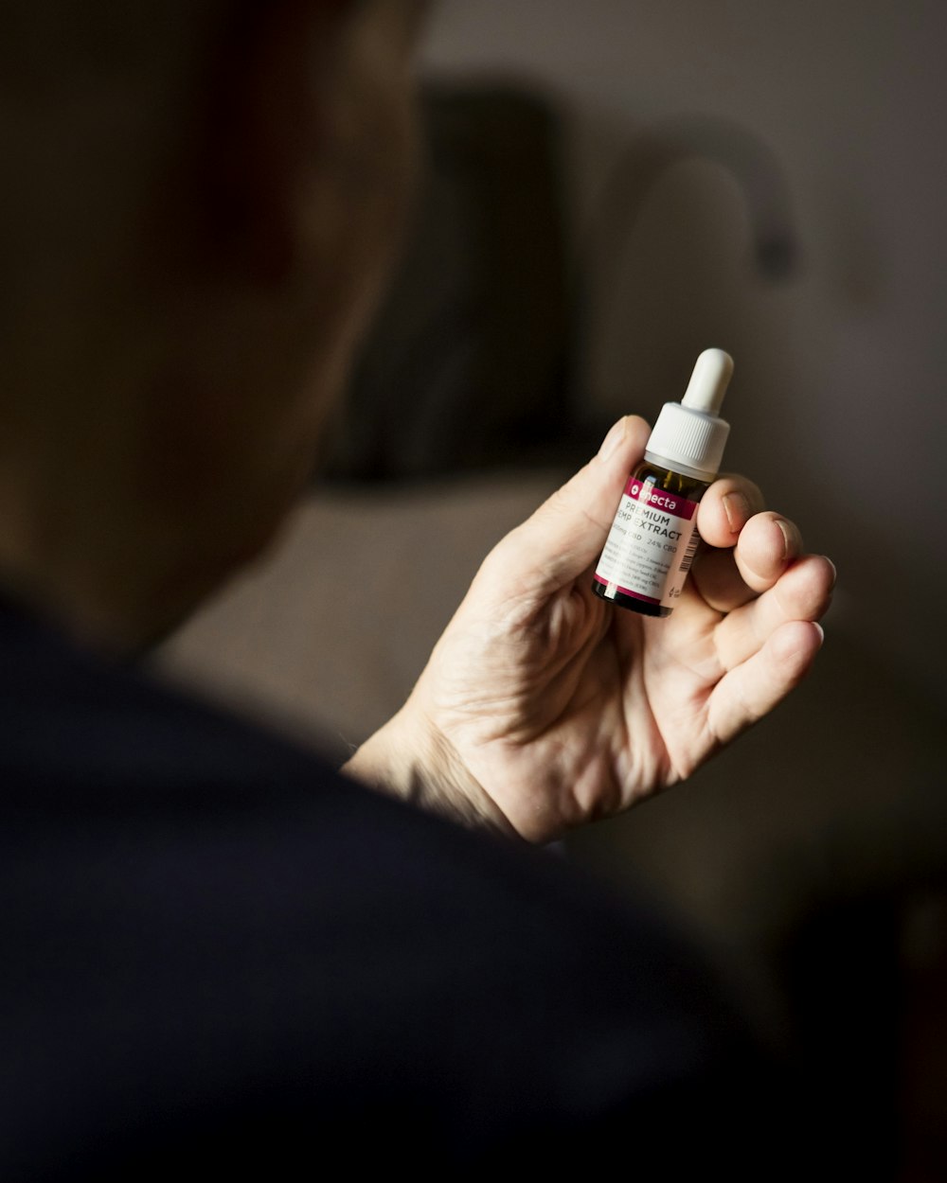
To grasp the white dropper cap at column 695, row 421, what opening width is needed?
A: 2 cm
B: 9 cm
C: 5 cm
A

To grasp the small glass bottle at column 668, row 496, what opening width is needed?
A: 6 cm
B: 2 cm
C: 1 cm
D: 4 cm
B

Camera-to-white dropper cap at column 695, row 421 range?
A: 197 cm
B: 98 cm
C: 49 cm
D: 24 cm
C

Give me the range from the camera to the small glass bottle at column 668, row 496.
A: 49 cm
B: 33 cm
A

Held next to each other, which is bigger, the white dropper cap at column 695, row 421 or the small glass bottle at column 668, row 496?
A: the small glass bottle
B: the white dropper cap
A

